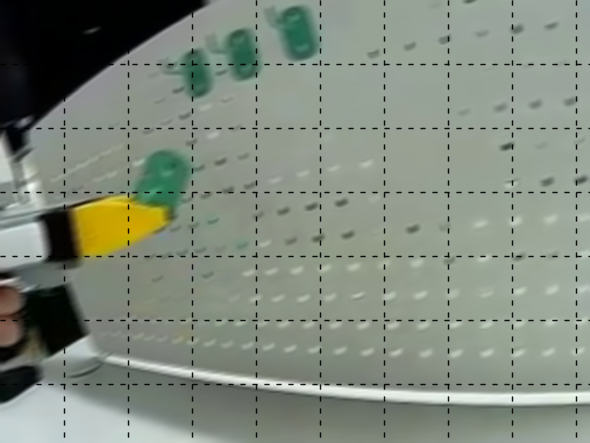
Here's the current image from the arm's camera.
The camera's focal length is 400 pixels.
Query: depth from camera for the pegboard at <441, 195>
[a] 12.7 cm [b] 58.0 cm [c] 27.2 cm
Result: [c]
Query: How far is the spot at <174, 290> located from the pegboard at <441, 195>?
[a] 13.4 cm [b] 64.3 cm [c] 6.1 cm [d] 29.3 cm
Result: [d]
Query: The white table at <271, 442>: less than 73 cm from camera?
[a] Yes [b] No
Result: [a]
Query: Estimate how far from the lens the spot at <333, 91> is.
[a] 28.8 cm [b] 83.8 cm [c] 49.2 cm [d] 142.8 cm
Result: [a]
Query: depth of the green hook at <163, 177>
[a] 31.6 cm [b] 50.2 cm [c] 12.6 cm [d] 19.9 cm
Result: [d]
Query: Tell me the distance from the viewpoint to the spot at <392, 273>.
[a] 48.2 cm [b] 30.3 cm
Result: [b]
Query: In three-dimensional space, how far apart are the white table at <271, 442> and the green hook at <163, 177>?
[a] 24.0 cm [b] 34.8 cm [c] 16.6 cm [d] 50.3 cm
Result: [a]
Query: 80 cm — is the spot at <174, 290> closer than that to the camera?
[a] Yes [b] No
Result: [a]
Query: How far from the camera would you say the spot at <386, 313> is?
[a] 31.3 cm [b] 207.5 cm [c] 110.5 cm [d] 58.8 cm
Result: [a]
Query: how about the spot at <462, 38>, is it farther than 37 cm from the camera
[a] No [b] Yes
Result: [a]
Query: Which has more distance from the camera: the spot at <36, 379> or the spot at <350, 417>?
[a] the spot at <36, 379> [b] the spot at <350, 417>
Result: [a]
